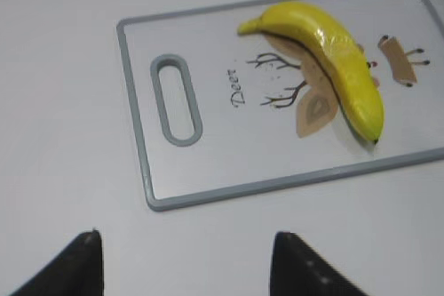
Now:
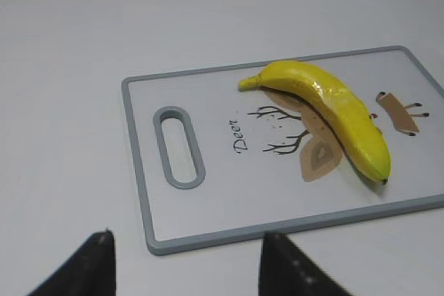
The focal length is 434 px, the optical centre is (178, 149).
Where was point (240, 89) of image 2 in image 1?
[239, 33]
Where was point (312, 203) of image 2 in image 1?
[304, 159]
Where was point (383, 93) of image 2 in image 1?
[386, 37]
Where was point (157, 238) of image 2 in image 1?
[156, 197]
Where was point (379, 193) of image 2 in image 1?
[370, 150]
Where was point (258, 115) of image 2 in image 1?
[257, 63]
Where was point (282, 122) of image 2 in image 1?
[281, 71]
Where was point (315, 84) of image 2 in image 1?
[318, 32]
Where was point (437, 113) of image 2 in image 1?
[438, 60]
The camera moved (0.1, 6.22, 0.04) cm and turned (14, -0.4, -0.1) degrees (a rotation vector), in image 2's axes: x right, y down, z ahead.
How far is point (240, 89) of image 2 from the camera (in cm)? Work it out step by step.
In image 1: (239, 33)
Lens distortion: small
Corrected for the turn = (239, 33) rotated by (-14, 0.4, 0.1) degrees = (240, 142)
Shift in y = 142 - 89 = 53 px
Pixels from centre = 142 - 149 = -7 px
Depth = (focal length * move down - pixels from centre * move ahead) / shift = (434 * 6.22 - (-7) * 0.04) / 53 = (2699.48 - (-0.28)) / 53 = 2699.76 / 53 = 50.9 cm
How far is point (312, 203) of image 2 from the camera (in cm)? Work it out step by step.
In image 1: (304, 159)
Lens distortion: small
Corrected for the turn = (304, 159) rotated by (-14, 0.4, 0.1) degrees = (312, 268)
Shift in y = 268 - 203 = 65 px
Pixels from centre = 268 - 149 = 119 px
Depth = (focal length * move down - pixels from centre * move ahead) / shift = (434 * 6.22 - 119 * 0.04) / 65 = (2699.48 - 4.76) / 65 = 2694.72 / 65 = 41.5 cm
